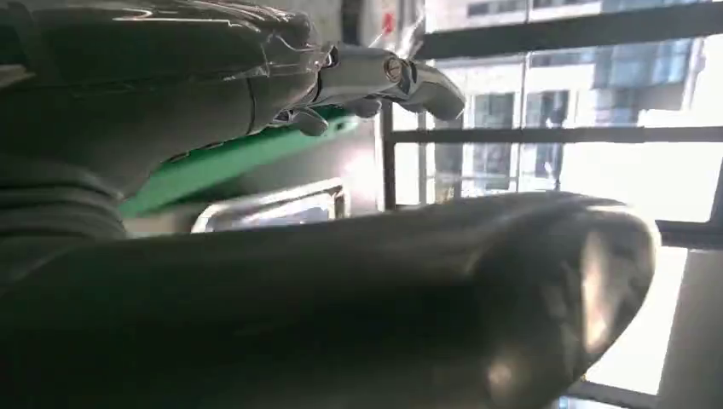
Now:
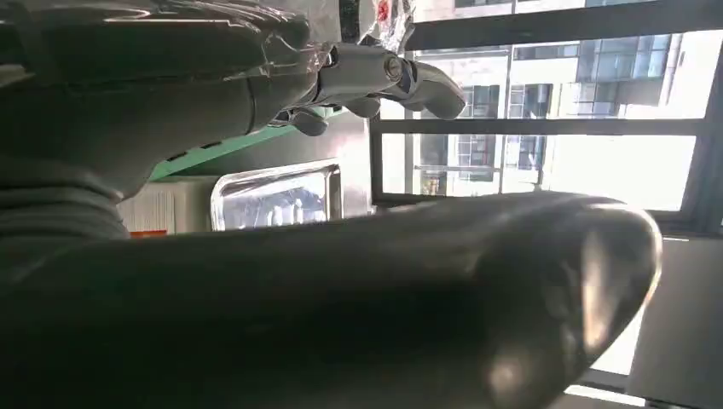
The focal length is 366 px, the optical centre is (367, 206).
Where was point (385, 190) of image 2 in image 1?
[398, 201]
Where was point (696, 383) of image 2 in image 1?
out of view
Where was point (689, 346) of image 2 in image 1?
[722, 364]
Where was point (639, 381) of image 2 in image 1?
[667, 400]
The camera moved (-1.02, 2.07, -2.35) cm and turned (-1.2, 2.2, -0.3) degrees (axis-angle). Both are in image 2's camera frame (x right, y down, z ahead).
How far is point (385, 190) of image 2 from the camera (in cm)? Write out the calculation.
Same point in image 1: (398, 201)
Lens distortion: small
Without the rotation = (398, 201) rotated by (1.2, -2.2, 0.3) degrees = (384, 193)
Disparity in y = 193 - 190 = 3 px, too small to triangulate
Depth ≈ 308.3 cm
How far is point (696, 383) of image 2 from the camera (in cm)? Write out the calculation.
Same point in image 1: out of view, so can't triangulate
Depth ≈ 236.1 cm
